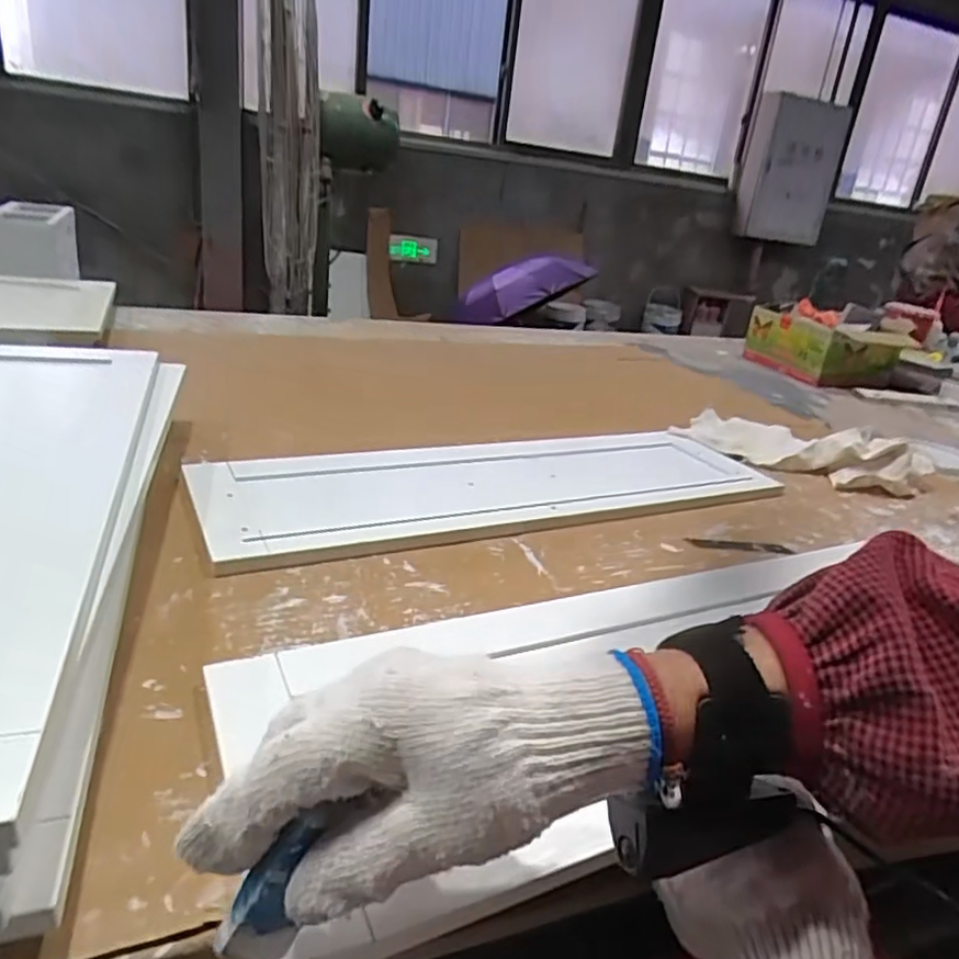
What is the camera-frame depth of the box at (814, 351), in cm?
144.0
